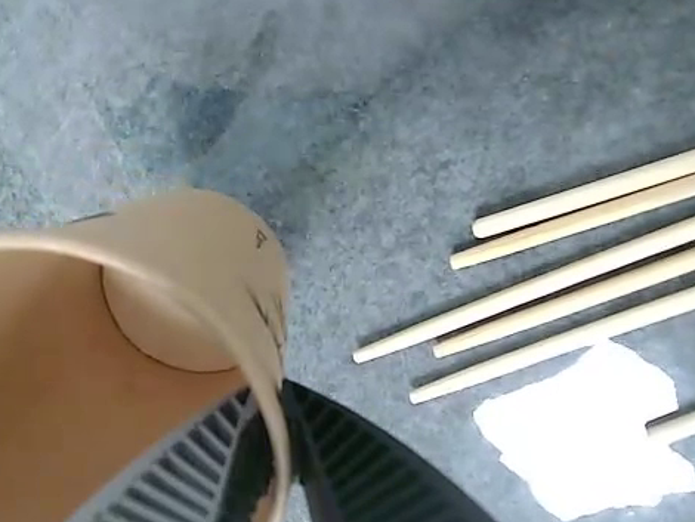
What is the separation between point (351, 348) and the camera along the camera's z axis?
22.2 centimetres

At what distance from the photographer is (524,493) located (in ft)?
0.700

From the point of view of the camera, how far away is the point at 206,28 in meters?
0.216

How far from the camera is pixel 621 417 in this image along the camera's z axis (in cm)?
20.0

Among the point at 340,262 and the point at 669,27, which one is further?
the point at 340,262

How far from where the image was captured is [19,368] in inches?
6.18

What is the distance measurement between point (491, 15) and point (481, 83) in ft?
0.059

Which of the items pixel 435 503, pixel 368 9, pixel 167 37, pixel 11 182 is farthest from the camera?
pixel 11 182

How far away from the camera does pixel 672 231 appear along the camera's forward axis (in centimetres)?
18.7

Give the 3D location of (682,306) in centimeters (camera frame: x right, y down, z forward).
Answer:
(9.3, 1.3, 19.0)

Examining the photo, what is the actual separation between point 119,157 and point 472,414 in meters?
0.149

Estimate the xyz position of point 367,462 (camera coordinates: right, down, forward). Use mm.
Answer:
(3, 32, 105)

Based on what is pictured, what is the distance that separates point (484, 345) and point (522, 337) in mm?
12

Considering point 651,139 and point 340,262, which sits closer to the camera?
point 651,139

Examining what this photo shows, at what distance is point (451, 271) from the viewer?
207 mm

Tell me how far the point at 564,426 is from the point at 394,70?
0.119 metres

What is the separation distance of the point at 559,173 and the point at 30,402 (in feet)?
0.501

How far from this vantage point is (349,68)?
20.5 cm

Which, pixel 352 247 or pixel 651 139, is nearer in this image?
pixel 651 139

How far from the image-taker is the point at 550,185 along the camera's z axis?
19.4 cm

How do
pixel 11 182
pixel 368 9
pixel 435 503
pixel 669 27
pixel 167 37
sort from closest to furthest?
1. pixel 435 503
2. pixel 669 27
3. pixel 368 9
4. pixel 167 37
5. pixel 11 182

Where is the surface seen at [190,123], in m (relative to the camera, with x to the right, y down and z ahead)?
(-0.053, -0.046, 0.224)
